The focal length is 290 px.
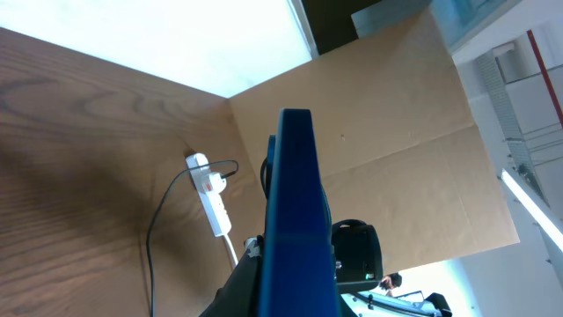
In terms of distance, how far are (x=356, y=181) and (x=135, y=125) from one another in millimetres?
726

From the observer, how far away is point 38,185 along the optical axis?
1.153ft

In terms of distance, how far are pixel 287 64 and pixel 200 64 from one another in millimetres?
340

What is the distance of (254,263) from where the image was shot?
0.08 meters

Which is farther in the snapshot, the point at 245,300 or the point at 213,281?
the point at 213,281

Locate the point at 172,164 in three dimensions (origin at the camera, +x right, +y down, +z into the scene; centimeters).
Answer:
(-24.6, 1.2, 63.1)

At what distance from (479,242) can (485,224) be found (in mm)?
62

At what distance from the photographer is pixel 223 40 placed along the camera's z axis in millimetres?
648

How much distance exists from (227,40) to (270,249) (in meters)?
0.67

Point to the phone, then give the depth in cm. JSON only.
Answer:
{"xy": [297, 230], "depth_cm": 7.0}

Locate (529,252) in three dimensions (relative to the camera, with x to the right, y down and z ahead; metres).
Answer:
(2.612, 0.995, 3.013)

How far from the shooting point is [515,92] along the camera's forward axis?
107.02 inches

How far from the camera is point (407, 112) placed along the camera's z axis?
95.5 centimetres

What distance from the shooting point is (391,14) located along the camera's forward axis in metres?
1.01

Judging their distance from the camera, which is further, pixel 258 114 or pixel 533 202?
pixel 533 202

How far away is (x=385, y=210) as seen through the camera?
999 mm

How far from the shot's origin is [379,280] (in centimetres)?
27.0

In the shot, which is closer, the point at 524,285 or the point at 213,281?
the point at 213,281

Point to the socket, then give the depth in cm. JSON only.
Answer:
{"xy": [211, 195], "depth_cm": 69.2}
